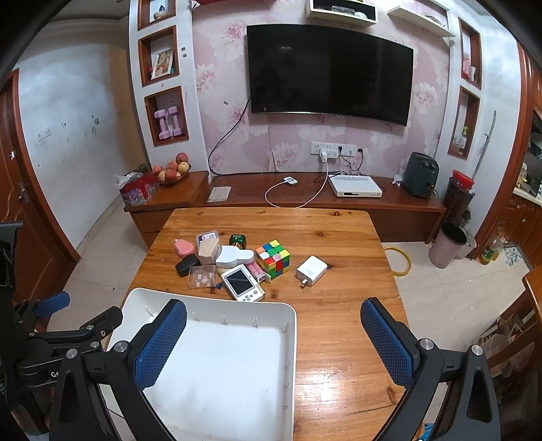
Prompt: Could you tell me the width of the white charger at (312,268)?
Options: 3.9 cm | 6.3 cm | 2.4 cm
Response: 6.3 cm

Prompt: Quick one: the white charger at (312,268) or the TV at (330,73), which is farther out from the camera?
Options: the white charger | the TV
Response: the TV

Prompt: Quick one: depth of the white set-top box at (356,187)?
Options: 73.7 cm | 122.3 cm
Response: 122.3 cm

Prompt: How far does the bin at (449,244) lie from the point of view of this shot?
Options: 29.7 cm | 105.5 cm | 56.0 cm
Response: 105.5 cm

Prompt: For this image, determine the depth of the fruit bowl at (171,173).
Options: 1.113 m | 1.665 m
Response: 1.113 m

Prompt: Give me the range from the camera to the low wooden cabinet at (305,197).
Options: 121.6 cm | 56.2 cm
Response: 121.6 cm

